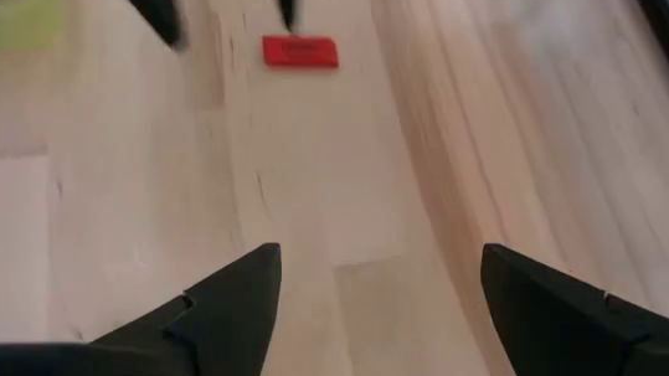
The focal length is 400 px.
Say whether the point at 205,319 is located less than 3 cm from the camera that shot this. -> No.
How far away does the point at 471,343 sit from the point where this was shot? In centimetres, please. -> 23.5 cm.
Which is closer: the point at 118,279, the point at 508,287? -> The point at 508,287.
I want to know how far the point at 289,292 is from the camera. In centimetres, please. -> 22.1 cm.
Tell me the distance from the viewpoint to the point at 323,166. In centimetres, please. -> 25.0 cm.
